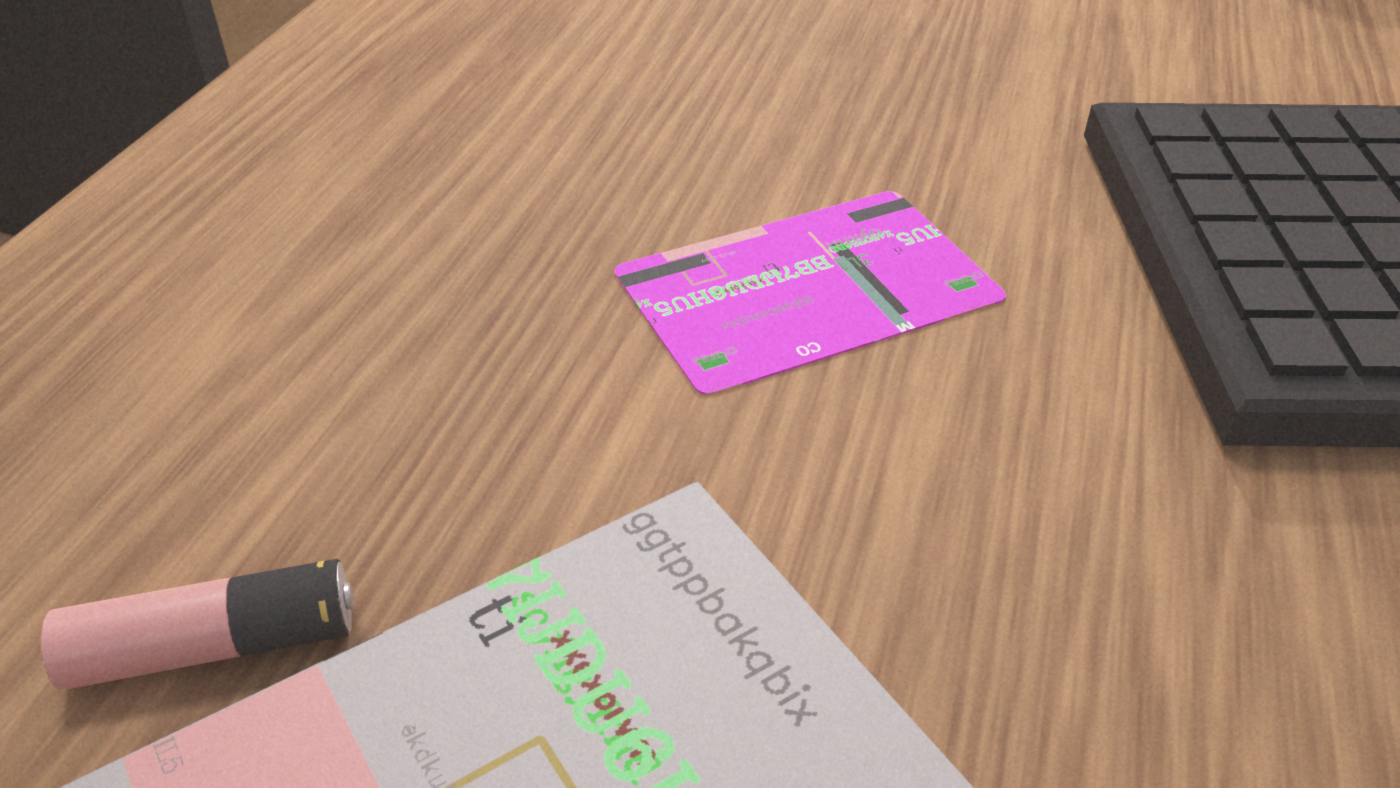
Input: Find the distance between pixel (646, 629) and the camera. (in metres) Number only.
Output: 0.188
Input: How far from the camera would you say pixel (1084, 124) is? (in metres) Number only.
Output: 0.361
Input: How much farther from the viewer is the card at (803, 290) than the battery at (196, 624)? (in metres) Number only.
Output: 0.091
Input: Next, the distance between the battery at (196, 624) and the card at (803, 290). (in metres) Number only.
Output: 0.160
